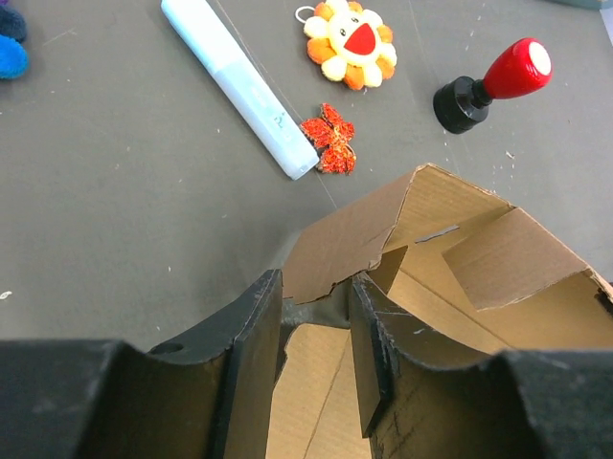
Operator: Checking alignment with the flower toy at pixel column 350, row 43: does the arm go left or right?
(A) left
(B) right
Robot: (B)
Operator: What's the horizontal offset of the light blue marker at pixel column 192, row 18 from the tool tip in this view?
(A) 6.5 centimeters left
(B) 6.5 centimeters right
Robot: (A)
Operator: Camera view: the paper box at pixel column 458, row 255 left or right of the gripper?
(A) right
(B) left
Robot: (A)
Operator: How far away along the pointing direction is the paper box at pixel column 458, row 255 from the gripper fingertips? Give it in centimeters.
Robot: 1.9 centimeters
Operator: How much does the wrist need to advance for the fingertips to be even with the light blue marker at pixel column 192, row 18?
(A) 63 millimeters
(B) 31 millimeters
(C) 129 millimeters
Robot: (C)
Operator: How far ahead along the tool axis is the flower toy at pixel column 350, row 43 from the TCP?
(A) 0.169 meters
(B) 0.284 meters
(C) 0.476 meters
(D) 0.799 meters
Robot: (A)
